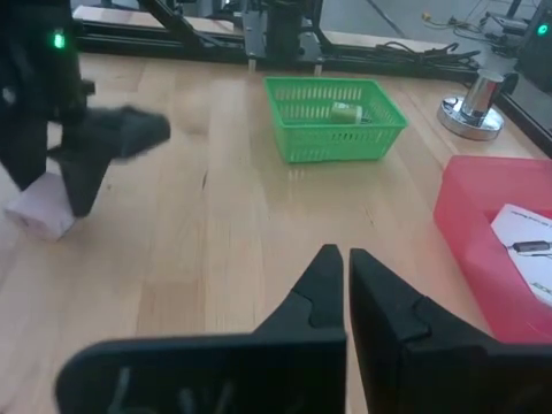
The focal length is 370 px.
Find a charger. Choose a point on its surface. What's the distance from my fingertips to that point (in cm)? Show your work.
Where the fingertips would meet: pixel (357, 267), depth ≈ 10.9 cm
Charger: pixel (39, 209), depth ≈ 28.9 cm
Forward = object depth − fingertip depth = 28.9 − 10.9 = 18.0 cm
Right of the fingertips ≈ -23.1 cm
Down from the fingertips ≈ -1.4 cm
Total distance = √(forward² + right² + down²) = √(18.0² + (-23.1)² + (-1.4)²) = 29.3 cm
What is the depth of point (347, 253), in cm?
9.5
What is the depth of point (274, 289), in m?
0.305
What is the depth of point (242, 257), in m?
0.322
